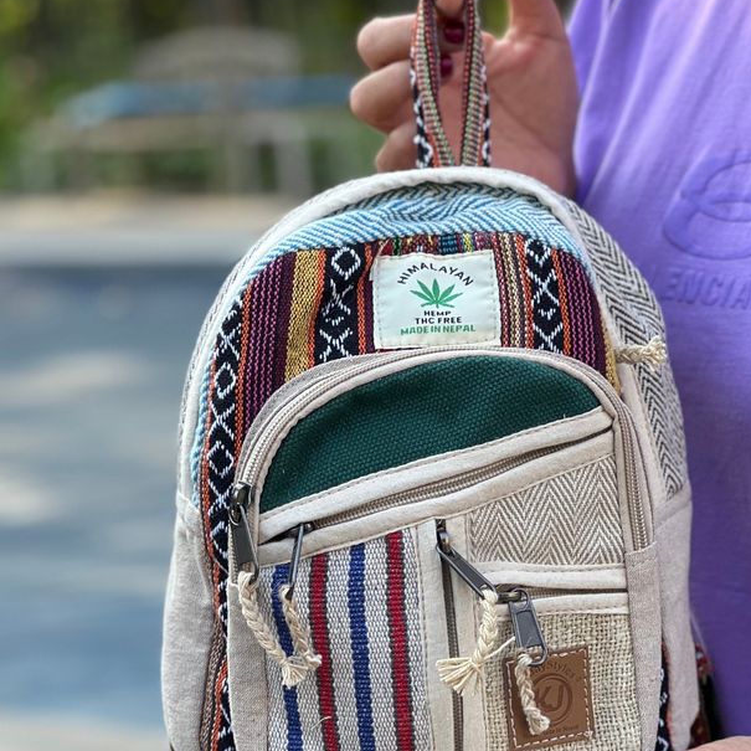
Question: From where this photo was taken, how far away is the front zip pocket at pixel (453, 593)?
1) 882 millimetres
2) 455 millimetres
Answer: 1)

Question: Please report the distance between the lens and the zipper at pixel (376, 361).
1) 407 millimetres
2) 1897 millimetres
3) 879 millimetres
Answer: 3)

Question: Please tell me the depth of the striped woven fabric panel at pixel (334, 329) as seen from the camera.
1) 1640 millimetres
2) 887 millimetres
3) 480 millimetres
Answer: 2)

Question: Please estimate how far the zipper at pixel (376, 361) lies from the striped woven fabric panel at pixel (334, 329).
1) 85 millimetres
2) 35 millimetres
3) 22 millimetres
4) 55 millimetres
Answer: 3)

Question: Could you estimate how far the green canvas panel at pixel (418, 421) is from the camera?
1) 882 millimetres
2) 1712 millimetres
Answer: 1)

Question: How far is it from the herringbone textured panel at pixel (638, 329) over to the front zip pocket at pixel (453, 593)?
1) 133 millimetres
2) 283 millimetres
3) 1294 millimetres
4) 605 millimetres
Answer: 1)

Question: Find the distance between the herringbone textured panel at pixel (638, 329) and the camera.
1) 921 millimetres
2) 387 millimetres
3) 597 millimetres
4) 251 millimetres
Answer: 1)

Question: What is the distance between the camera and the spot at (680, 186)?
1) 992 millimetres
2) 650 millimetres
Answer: 1)

